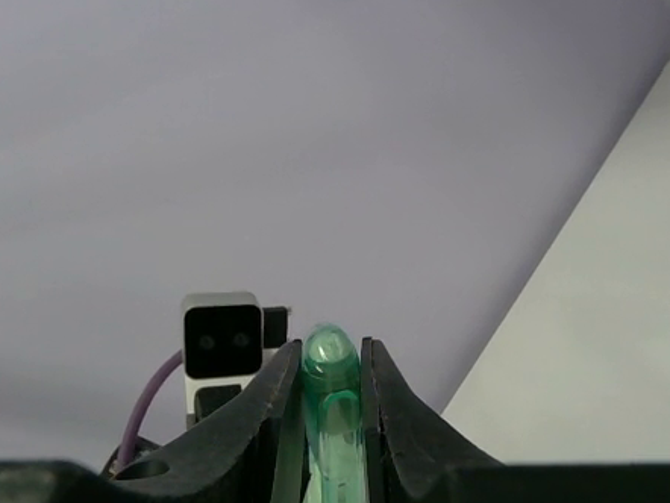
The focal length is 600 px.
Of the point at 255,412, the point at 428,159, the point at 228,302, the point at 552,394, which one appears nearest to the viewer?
the point at 255,412

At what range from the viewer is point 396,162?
74.5 centimetres

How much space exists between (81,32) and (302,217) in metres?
0.31

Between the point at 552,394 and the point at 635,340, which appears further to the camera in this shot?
the point at 552,394

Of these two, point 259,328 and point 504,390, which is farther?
point 504,390

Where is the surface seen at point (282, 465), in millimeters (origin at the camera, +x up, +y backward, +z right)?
(-33, -91, -8)

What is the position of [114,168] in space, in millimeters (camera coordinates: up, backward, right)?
(90, -667, -241)

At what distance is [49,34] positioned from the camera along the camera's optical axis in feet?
2.12

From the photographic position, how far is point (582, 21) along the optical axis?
76.5 centimetres

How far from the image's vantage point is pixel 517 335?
708mm

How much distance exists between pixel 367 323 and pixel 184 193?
0.895 feet

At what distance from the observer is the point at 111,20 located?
65.6 centimetres

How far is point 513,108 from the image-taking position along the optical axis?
0.76 m

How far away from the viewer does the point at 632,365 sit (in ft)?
1.67

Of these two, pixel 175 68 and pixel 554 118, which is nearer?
pixel 175 68

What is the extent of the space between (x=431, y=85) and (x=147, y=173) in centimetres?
35.3

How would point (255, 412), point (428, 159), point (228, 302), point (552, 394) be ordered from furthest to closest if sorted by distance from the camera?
point (428, 159) > point (552, 394) > point (228, 302) > point (255, 412)

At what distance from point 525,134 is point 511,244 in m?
0.14

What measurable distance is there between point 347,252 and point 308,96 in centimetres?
19.3

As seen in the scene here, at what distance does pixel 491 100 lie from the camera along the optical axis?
0.76 metres

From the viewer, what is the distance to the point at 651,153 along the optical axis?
0.68 metres

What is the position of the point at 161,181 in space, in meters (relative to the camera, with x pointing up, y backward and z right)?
(0.078, -0.679, -0.193)

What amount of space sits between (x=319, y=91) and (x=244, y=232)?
0.19 m
